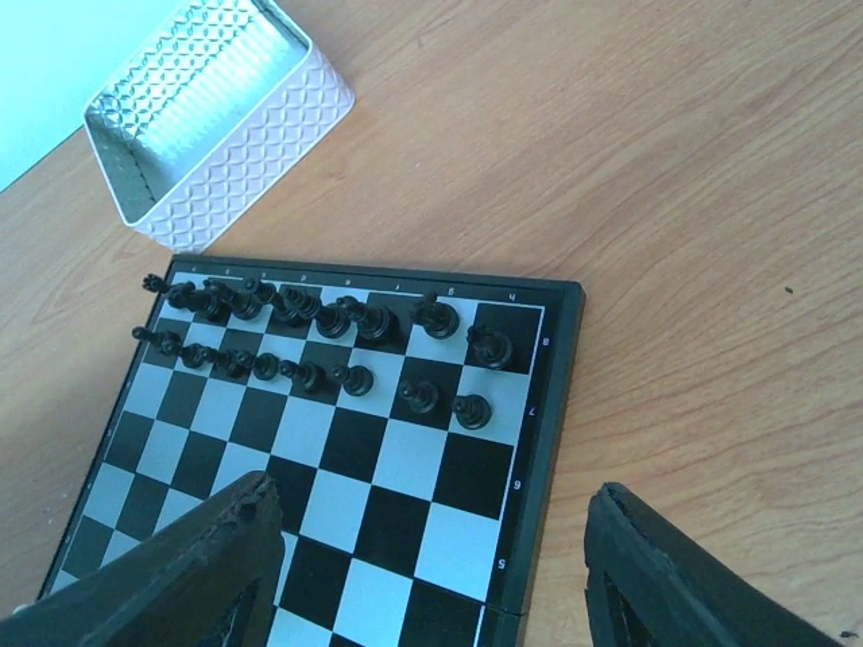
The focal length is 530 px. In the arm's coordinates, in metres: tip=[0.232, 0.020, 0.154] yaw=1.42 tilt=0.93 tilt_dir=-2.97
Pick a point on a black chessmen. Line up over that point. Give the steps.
Black chessmen: pixel (438, 317)
Where the gripper would land: (578, 516)
Error right in the image ≈ -0.051 m
Error up in the image ≈ 0.087 m
Image right, in the arm's axes = (cos(yaw), sin(yaw)) = (cos(1.42), sin(1.42)) = (0.150, 0.989)
Image up, in the arm's axes = (-sin(yaw), cos(yaw)) = (-0.989, 0.150)
Move = error right · image right + error up · image up = -0.051 · (0.150, 0.989) + 0.087 · (-0.989, 0.150) = (-0.094, -0.037) m
Target = tip + move = (0.232, 0.020) + (-0.094, -0.037) = (0.138, -0.017) m
Distance to move = √((-0.094)² + (-0.037)²) = 0.101 m
Lined up to begin with (within 0.02 m)? 0.101 ≥ 0.02, so no
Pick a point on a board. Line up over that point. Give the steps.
Board: pixel (414, 511)
Where the gripper would land: (578, 516)
Error right in the image ≈ -0.069 m
Error up in the image ≈ 0.003 m
Image right, in the arm's axes = (cos(yaw), sin(yaw)) = (cos(1.42), sin(1.42)) = (0.150, 0.989)
Image up, in the arm's axes = (-sin(yaw), cos(yaw)) = (-0.989, 0.150)
Move = error right · image right + error up · image up = -0.069 · (0.150, 0.989) + 0.003 · (-0.989, 0.150) = (-0.013, -0.068) m
Target = tip + move = (0.232, 0.020) + (-0.013, -0.068) = (0.219, -0.048) m
Distance to move = √((-0.013)² + (-0.068)²) = 0.069 m
Lined up to begin with (within 0.02 m)? 0.069 ≥ 0.02, so no
